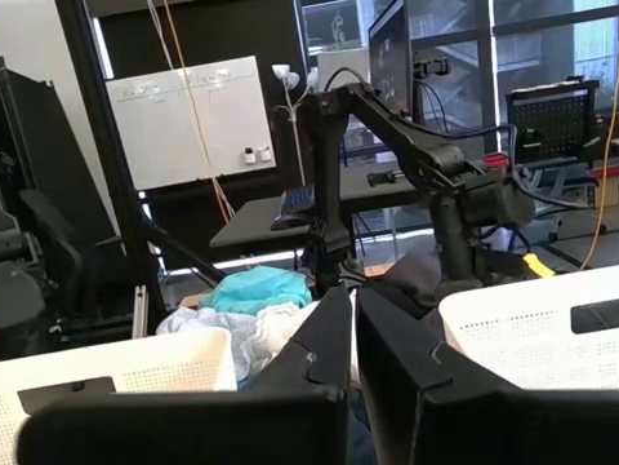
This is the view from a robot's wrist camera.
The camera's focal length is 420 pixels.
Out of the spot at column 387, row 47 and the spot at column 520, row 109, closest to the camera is the spot at column 387, row 47.
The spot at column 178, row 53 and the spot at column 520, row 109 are 2.56 m apart.
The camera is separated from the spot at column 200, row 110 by 3.41 m.
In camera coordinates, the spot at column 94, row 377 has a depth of 0.35 m.
